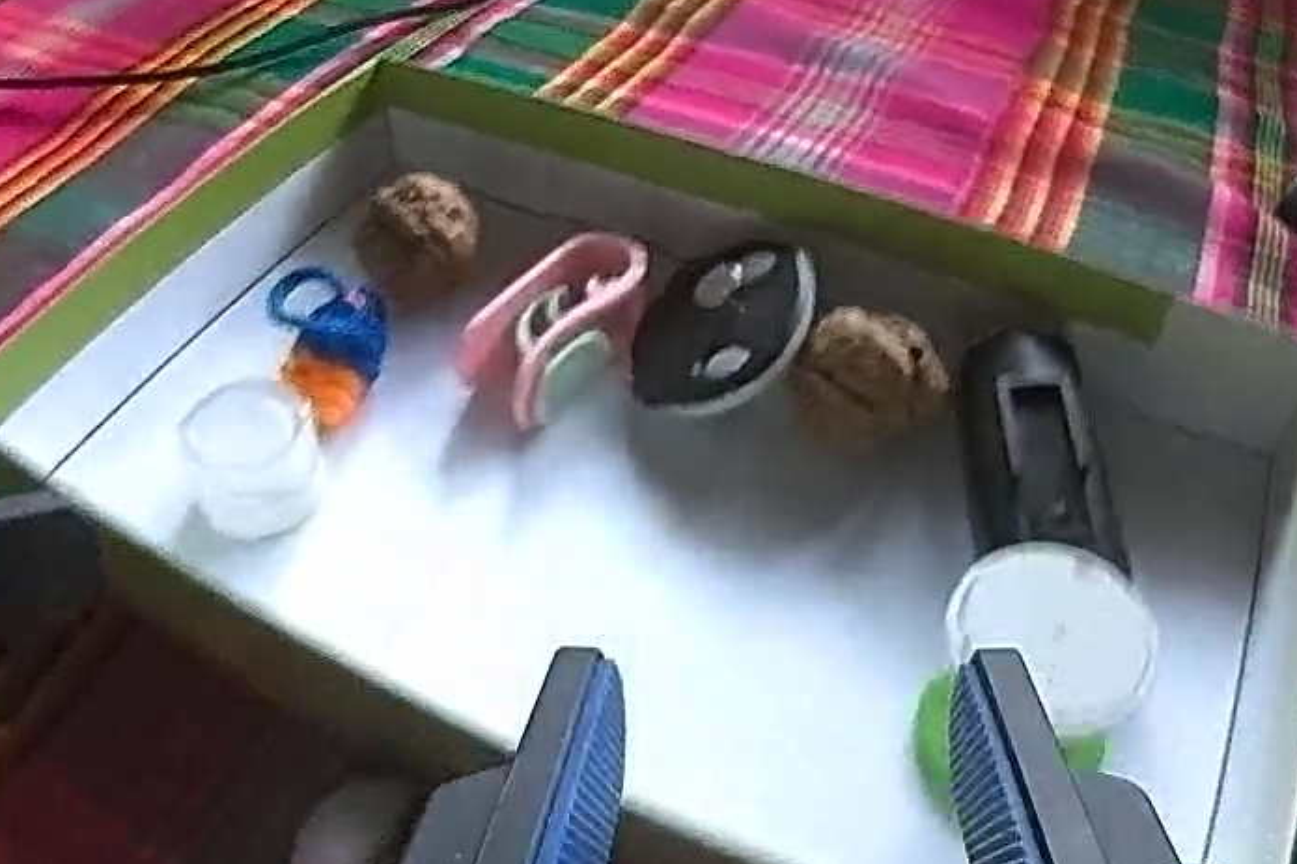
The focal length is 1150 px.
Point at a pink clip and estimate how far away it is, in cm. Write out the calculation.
Position in the image: (601, 275)
Endpoints: (488, 387), (640, 247)
Size in the image = sqrt((640 - 488)^2 + (387 - 247)^2) = 207 px
Actual size ≈ 4.6 cm
Depth = focal length * actual size / size in the image = 1150 * 4.6 / 207 = 25.6 cm
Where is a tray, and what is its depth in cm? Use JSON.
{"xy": [758, 577], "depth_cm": 21.3}
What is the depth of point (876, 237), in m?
0.248
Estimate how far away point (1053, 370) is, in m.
0.226
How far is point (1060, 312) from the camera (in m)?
0.240
